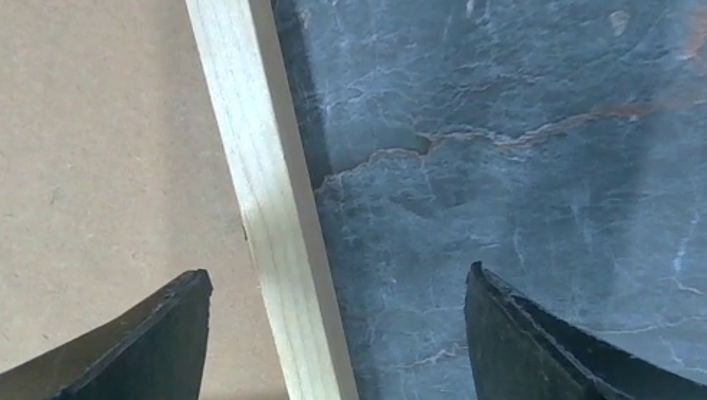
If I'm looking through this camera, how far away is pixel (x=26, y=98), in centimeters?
About 17.2 cm
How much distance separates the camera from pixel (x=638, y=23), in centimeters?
About 14.0 cm
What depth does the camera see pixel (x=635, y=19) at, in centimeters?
About 14.0 cm
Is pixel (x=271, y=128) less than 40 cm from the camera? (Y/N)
Y
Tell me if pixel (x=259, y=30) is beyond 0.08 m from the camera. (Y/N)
Y
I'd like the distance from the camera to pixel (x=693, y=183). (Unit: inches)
About 5.9 in
